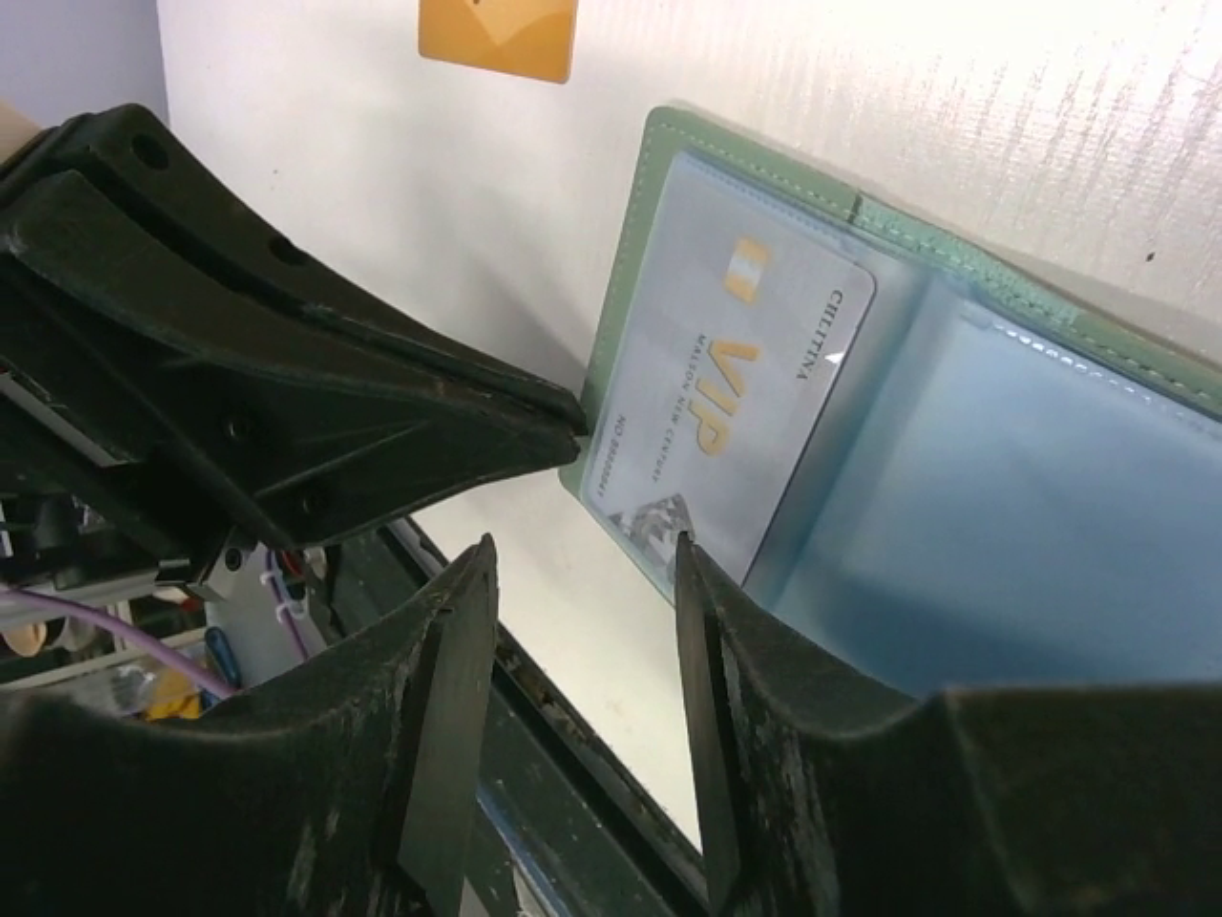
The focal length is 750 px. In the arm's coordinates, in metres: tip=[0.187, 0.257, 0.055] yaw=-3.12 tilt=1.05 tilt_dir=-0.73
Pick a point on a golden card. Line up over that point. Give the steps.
Golden card: at (510, 37)
Where the gripper would land: (703, 527)
Offset right in the image ~ -0.081 m
Offset up in the image ~ 0.120 m
Image right, in the arm's axes = (cos(yaw), sin(yaw)) = (cos(-3.12), sin(-3.12)) = (-1.000, -0.022)
Image up, in the arm's axes = (-sin(yaw), cos(yaw)) = (0.022, -1.000)
Move = offset right * image right + offset up * image up = -0.081 * (-1.000, -0.022) + 0.120 * (0.022, -1.000) = (0.084, -0.118) m
Goal = tip + move = (0.187, 0.257) + (0.084, -0.118) = (0.271, 0.139) m
Length of the move = sqrt(0.084**2 + (-0.118)**2) = 0.145 m
Lined up before the move (within 0.02 m)? 0.145 >= 0.02, so no
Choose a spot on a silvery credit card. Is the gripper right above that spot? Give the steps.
Silvery credit card: at (749, 304)
Where the gripper would land: (703, 527)
Offset right in the image ~ 0.012 m
Offset up in the image ~ 0.049 m
Image right, in the arm's axes = (cos(yaw), sin(yaw)) = (cos(-3.12), sin(-3.12)) = (-1.000, -0.022)
Image up, in the arm's axes = (-sin(yaw), cos(yaw)) = (0.022, -1.000)
Move = offset right * image right + offset up * image up = 0.012 * (-1.000, -0.022) + 0.049 * (0.022, -1.000) = (-0.011, -0.049) m
Goal = tip + move = (0.187, 0.257) + (-0.011, -0.049) = (0.176, 0.208) m
Length of the move = sqrt((-0.011)**2 + (-0.049)**2) = 0.050 m
Lined up (within 0.02 m)? 0.050 >= 0.02, so no
